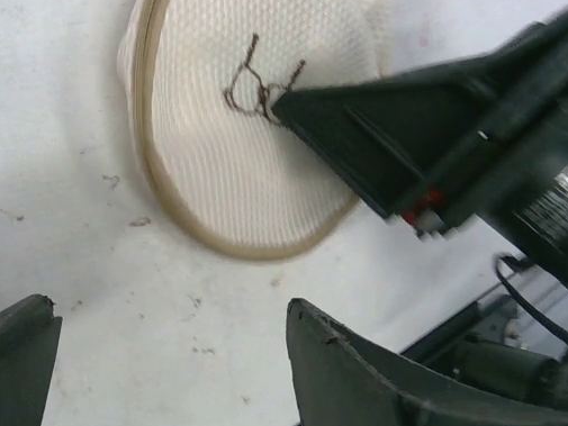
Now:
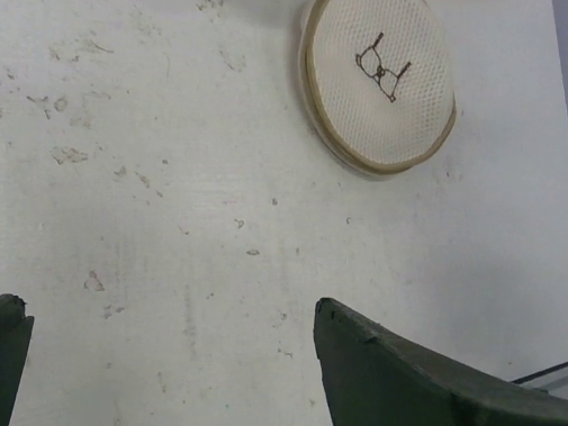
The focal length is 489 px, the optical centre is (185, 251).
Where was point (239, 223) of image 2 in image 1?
[111, 181]
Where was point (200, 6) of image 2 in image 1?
out of view
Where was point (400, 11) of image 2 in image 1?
out of view
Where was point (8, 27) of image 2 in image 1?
out of view
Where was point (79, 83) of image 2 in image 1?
out of view
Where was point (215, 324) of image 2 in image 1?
[91, 344]
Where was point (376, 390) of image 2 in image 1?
on the gripper
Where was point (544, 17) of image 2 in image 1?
out of view
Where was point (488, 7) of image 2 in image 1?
out of view
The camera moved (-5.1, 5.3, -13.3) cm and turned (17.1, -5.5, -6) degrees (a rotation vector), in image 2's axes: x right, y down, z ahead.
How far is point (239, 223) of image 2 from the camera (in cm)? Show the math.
Match in image 1: (111, 181)
Lens distortion: small
Corrected for the turn = (111, 181) rotated by (-17.1, 5.5, 6) degrees = (159, 323)
Shift in y = 323 − 223 = 100 px
Pixels from centre = 323 − 251 = 72 px
Depth = (focal length × move down − pixels from centre × move ahead) ÷ shift = (489 × 5.3 − 72 × (-13.3)) ÷ 100 = (2591.7 − (-957.6)) ÷ 100 = 3549.3 ÷ 100 = 35.5 cm
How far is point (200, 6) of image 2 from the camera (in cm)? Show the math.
Match in image 1: out of view, so can't triangulate
Estimated depth ≈ 35.5 cm
